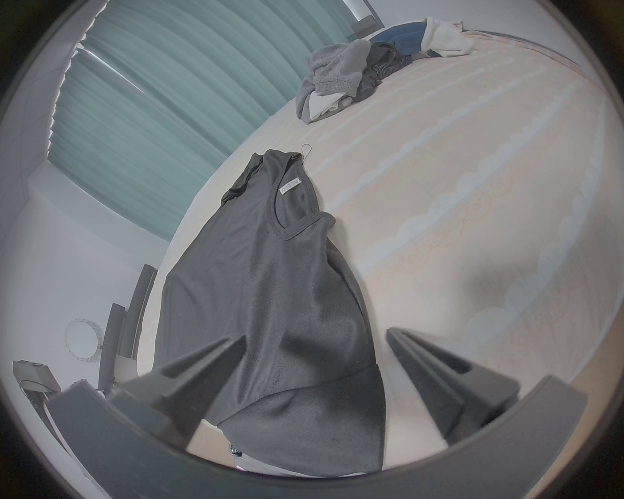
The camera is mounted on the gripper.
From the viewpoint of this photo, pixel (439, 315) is 3.0 inches away.
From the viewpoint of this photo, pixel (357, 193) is 6.1 inches away.
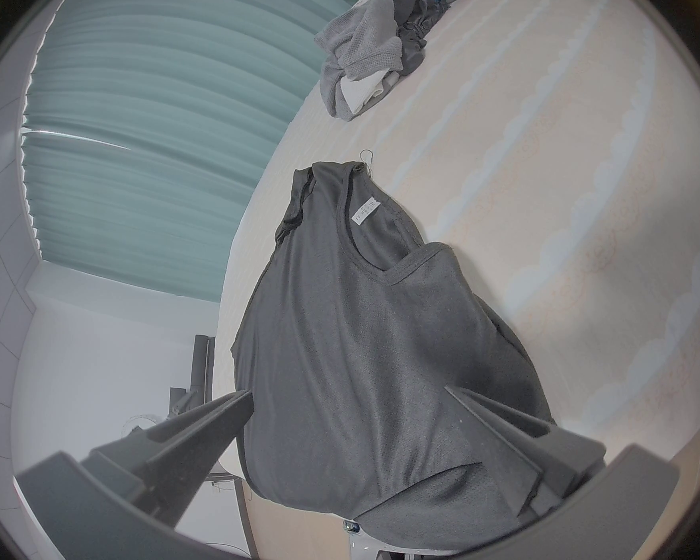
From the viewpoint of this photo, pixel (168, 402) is 57.0 inches away.
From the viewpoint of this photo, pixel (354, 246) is 8.3 inches away.
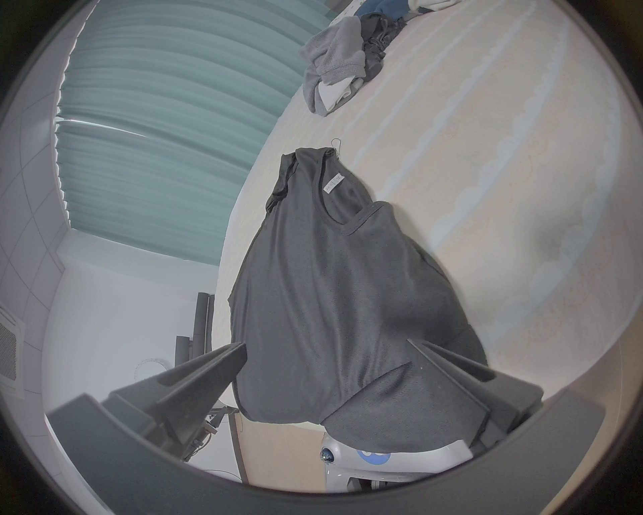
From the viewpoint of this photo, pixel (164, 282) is 74.1 inches away.
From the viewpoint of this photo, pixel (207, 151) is 48.9 inches away.
